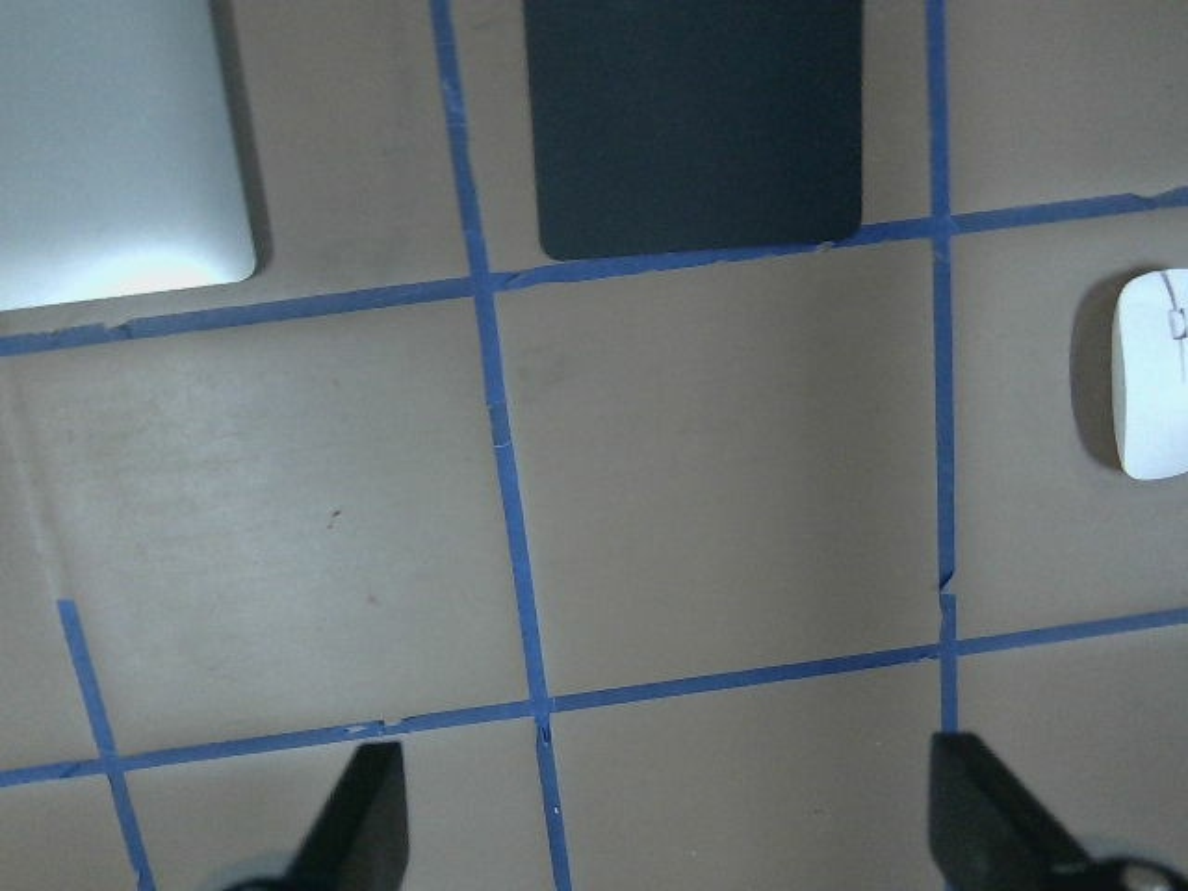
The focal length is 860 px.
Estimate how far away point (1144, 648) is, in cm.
50.8
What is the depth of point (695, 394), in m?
0.459
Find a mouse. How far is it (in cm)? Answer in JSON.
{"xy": [1153, 301], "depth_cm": 44.2}
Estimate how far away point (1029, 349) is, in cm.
46.2
